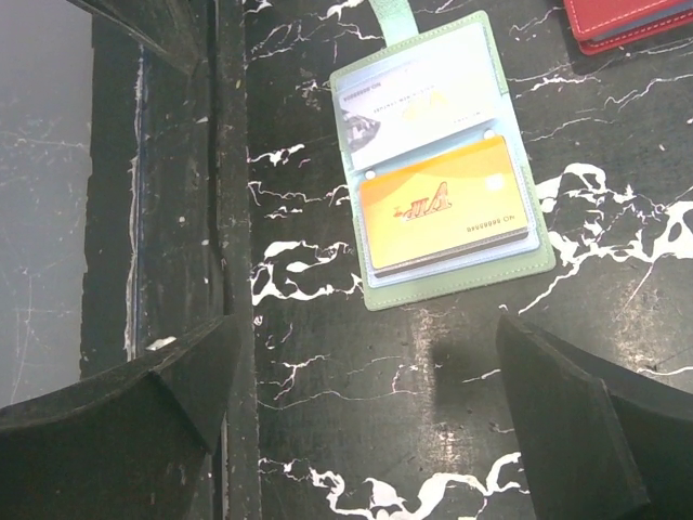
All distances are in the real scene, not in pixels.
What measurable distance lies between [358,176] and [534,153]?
0.10 meters

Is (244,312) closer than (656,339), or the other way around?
(656,339)

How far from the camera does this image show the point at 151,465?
0.307 ft

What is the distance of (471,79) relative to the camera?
26.0 cm

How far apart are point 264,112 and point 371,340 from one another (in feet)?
0.58

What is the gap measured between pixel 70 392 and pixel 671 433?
9.8 cm

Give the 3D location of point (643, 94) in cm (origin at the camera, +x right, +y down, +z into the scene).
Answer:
(15.1, -8.4, 22.9)

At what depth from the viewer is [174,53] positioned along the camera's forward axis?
0.19 m

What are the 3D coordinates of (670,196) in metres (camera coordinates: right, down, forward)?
(0.156, -0.031, 0.216)

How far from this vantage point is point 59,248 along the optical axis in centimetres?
39.5

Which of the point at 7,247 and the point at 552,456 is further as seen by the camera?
the point at 7,247

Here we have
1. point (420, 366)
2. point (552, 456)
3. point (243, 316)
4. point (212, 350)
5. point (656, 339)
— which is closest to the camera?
point (552, 456)

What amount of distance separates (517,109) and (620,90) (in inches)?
2.05

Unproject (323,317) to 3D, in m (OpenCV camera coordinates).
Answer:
(-0.014, 0.035, 0.283)

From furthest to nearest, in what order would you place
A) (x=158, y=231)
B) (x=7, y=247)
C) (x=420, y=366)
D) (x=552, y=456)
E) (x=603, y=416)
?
1. (x=7, y=247)
2. (x=158, y=231)
3. (x=420, y=366)
4. (x=552, y=456)
5. (x=603, y=416)

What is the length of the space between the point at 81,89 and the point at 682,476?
0.49 metres

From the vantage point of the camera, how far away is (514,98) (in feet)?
0.85

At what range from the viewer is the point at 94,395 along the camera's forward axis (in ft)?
0.27

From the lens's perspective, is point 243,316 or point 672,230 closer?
point 672,230

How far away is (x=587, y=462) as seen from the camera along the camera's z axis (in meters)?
0.08

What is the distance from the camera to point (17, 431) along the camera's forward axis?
0.206 feet

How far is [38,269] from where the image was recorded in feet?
1.32
